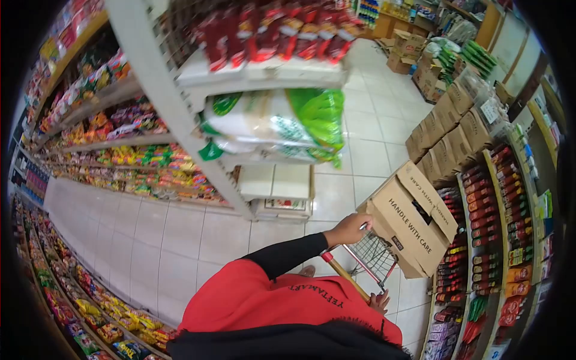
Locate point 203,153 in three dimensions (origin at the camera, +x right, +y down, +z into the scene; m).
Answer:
(-0.250, -0.067, 0.487)

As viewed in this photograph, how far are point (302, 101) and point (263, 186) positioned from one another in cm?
52.2

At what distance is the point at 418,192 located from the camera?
68.5cm

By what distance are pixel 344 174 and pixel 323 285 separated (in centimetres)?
134.5

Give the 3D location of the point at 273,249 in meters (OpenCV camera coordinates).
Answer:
(-0.038, 0.161, 0.384)

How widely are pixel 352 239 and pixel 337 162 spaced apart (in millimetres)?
229

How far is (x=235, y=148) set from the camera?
18.94 inches

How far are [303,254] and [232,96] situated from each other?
0.428 meters

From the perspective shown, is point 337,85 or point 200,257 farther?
point 200,257

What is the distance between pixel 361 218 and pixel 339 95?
36.9cm

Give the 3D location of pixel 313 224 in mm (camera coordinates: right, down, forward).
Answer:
(180, 375, 1406)

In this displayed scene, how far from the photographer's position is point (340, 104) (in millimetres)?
512

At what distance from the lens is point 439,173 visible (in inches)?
46.39

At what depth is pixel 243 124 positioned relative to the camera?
427 millimetres

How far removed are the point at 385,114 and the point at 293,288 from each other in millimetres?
2333

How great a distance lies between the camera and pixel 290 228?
1406mm

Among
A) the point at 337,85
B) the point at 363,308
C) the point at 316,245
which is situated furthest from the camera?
the point at 316,245

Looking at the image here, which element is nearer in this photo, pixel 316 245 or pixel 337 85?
pixel 337 85

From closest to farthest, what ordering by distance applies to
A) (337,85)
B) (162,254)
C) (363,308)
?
(363,308)
(337,85)
(162,254)

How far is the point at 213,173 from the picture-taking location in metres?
0.642

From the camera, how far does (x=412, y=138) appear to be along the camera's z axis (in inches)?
60.88

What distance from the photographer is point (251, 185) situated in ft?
2.873
